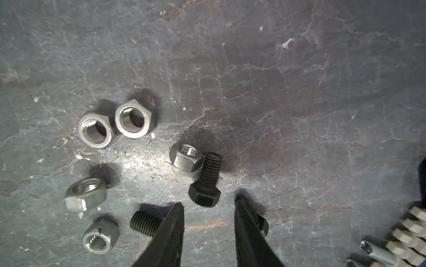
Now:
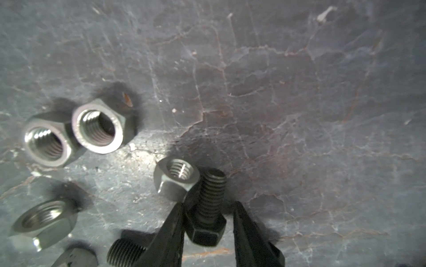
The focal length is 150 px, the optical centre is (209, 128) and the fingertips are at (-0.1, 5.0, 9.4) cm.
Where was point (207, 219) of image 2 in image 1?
[207, 187]
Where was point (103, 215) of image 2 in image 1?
[127, 191]
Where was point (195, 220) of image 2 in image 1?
[198, 188]
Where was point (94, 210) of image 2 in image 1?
[120, 186]
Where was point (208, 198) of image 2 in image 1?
[209, 171]
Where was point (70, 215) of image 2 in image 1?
[104, 188]
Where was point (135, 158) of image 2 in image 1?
[155, 145]
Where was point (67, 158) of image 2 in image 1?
[109, 141]
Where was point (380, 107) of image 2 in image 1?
[332, 106]
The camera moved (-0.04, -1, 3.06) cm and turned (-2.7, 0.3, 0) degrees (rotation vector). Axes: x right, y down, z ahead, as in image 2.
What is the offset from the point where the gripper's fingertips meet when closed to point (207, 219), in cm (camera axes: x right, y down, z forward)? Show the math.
Match in image 1: (207, 187)
Lens distortion: small
With the camera's turn undone = (207, 187) rotated by (2.7, -0.3, 0) degrees = (206, 179)
Parallax in y = 179 - 219 = -40 px
Pixels from centre = 179 - 128 = 51 px
Depth = (focal length * move down - pixels from centre * move ahead) / parallax = (150 * (-1) - 51 * 3.06) / (-40) = (-150 - 156.06) / (-40) = -306.06 / (-40) = 7.7 cm
Right of the camera ~ -0.1 cm
Down from the camera ~ 4.4 cm
From the fingertips = (right, down, depth) - fingertips = (-0.1, 4.4, 7.7) - (-0.1, 5.0, 9.4) = (0.0, -0.6, -1.7) cm
Between the fingers? maybe
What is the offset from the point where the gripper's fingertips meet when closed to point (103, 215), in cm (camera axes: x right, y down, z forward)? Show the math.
Match in image 1: (127, 191)
Lens distortion: small
With the camera's turn undone = (127, 191) rotated by (2.7, -0.3, 0) degrees = (127, 183)
Parallax in y = 183 - 215 = -32 px
Pixels from centre = 183 - 128 = 55 px
Depth = (focal length * move down - pixels from centre * move ahead) / parallax = (150 * (-1) - 55 * 3.06) / (-32) = (-150 - 168.3) / (-32) = -318.3 / (-32) = 9.9 cm
Right of the camera ~ -7.1 cm
Down from the camera ~ 5.5 cm
From the fingertips = (right, down, depth) - fingertips = (-7.1, 5.5, 9.9) - (-0.1, 5.0, 9.4) = (-7.0, 0.5, 0.5) cm
Between the fingers? no
